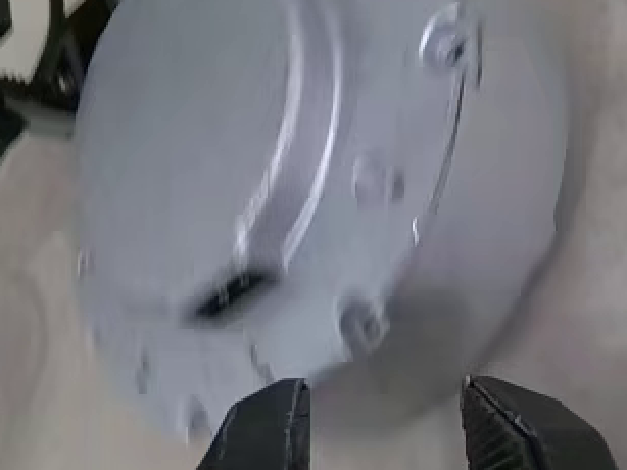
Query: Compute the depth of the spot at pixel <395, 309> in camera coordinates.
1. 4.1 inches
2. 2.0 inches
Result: 1.
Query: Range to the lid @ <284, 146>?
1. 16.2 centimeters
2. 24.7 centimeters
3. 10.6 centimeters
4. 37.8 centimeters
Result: 3.
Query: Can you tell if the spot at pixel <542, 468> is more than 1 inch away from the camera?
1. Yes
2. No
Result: 1.
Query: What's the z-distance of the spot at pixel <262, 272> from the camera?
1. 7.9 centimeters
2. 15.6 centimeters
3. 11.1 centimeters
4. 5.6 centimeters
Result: 3.
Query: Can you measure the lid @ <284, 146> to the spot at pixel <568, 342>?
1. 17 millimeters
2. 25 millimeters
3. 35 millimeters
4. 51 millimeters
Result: 4.
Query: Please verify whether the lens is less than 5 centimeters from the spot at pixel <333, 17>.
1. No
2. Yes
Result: 1.
